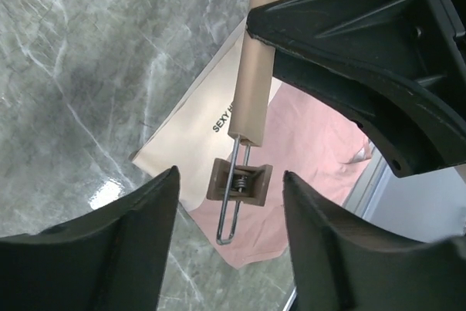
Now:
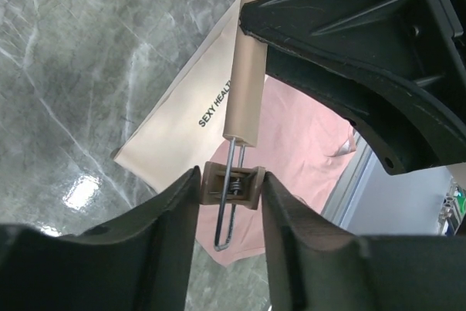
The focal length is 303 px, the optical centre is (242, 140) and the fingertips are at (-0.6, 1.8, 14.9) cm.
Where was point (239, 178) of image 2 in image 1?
[244, 175]
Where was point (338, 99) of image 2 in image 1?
[344, 101]
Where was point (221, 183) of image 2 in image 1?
[226, 180]
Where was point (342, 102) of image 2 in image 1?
[347, 103]
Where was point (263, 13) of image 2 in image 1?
[269, 17]
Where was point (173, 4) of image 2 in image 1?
[190, 16]
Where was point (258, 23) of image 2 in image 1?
[263, 27]
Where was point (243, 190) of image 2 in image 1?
[247, 187]
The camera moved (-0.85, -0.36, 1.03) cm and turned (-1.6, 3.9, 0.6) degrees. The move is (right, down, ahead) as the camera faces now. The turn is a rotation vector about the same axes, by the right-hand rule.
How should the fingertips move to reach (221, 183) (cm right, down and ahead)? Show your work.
In image 1: (226, 180)
Lens distortion: small
With the camera's turn undone = (226, 180) rotated by (1.6, -3.9, -0.6) degrees = (206, 172)
Parallax in x = 206 - 221 = -15 px
Pixels from centre = 206 - 242 = -36 px
Depth = (focal length × move right - pixels from centre × move ahead) / parallax = (303 × (-0.85) - (-36) × 1.03) / (-15) = (-257.55 - (-37.08)) / (-15) = -220.47 / (-15) = 14.7 cm
Right of the camera = (x - centre x) × depth / focal length = (221 - 242) × 14.7 / 303 = -1.0 cm
Down from the camera = (y - centre y) × depth / focal length = (183 - 140) × 14.7 / 303 = 2.1 cm
From the fingertips = (right, down, depth) - fingertips = (-1.0, 2.1, 14.7) - (-0.6, 1.8, 14.9) = (-0.4, 0.3, -0.2) cm
Between the fingers? yes
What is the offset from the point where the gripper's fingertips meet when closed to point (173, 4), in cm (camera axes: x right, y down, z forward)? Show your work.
In image 1: (190, 16)
Lens distortion: small
With the camera's turn undone = (190, 16) rotated by (1.6, -3.9, -0.6) degrees = (166, 5)
Parallax in x = 166 - 173 = -7 px, too small to triangulate
Depth by eye ≈ 26.5 cm
Right of the camera ≈ -6.1 cm
Down from the camera ≈ -12.1 cm
From the fingertips = (right, down, depth) - fingertips = (-6.1, -12.1, 26.5) - (-0.6, 1.8, 14.9) = (-5.5, -13.9, 11.6) cm
Between the fingers? no
